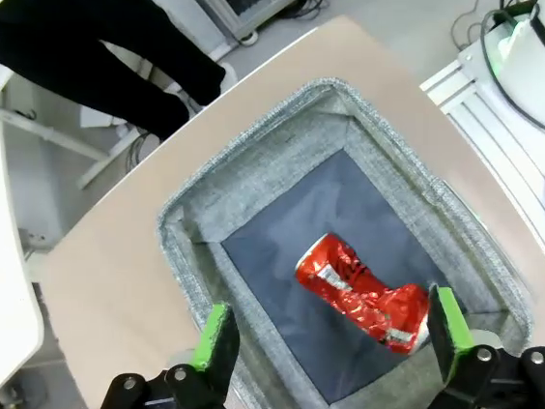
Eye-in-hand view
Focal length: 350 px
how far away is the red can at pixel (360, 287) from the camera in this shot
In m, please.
0.280 m

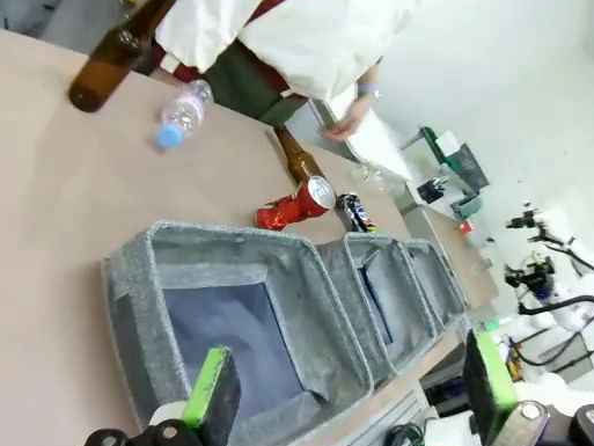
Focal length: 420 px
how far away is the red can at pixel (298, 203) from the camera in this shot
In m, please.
0.588 m

